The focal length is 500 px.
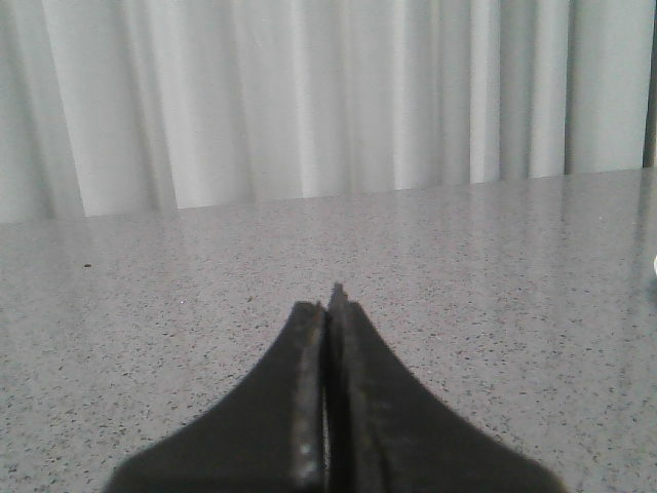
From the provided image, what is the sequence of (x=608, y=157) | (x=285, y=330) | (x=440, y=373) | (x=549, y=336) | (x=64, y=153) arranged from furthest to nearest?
(x=608, y=157), (x=64, y=153), (x=549, y=336), (x=440, y=373), (x=285, y=330)

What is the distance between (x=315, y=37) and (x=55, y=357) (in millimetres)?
481

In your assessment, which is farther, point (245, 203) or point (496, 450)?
point (245, 203)

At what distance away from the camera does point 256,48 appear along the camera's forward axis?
2.168 feet

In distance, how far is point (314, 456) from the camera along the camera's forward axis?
0.061m

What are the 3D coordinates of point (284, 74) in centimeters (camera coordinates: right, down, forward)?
(-5.9, -19.7, 66.5)

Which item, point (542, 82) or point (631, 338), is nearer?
point (631, 338)

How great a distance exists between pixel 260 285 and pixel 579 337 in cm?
24.4

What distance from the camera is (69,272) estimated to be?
1.644ft

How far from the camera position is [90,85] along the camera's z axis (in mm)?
658

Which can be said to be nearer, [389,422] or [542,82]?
[389,422]

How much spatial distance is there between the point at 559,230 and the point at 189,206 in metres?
0.476

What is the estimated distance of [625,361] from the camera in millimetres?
285

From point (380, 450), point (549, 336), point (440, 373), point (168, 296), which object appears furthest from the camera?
point (168, 296)

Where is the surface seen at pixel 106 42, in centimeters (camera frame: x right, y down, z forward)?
(-28.5, -23.2, 64.9)

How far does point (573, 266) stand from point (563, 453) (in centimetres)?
22.3

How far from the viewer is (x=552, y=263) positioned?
424 mm

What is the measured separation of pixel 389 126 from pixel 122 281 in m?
0.401

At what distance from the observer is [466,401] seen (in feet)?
0.862

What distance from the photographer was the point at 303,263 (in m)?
0.468

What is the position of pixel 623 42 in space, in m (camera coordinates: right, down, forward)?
(0.396, -0.244, 0.682)

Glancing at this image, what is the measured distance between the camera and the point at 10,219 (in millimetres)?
712

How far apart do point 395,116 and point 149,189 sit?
0.360 m
